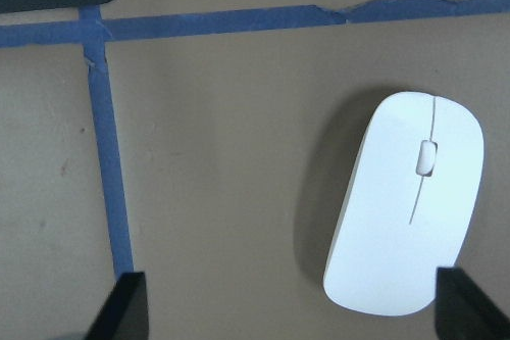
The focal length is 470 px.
Q: Relative to the gripper's current aim, how far over and up or down is the mouse at (408, 205)? Use millimeters. Reply in plain English.
A: Lining the jaws up with the mouse at (408, 205) requires a translation of 57 millimeters right and 11 millimeters up.
Q: How much does the wrist need to advance for the fingertips to be even with the mouse at (408, 205)? Use millimeters. Reply in plain English.
A: The gripper's remaining advance to be level with the mouse at (408, 205) is 51 millimeters.
